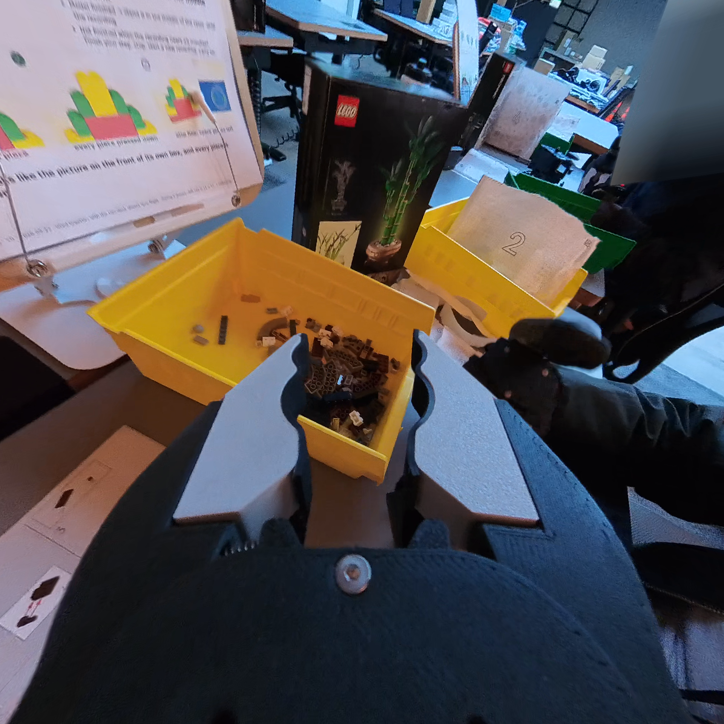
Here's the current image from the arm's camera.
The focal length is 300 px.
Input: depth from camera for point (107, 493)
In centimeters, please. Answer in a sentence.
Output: The range from the camera to point (107, 493) is 26.6 centimeters.
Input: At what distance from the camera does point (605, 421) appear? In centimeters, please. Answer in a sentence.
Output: The depth at point (605, 421) is 36.7 centimeters.
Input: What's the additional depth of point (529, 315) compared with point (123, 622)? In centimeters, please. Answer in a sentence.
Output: From the viewpoint, point (529, 315) is farther than point (123, 622) by approximately 43.3 centimeters.
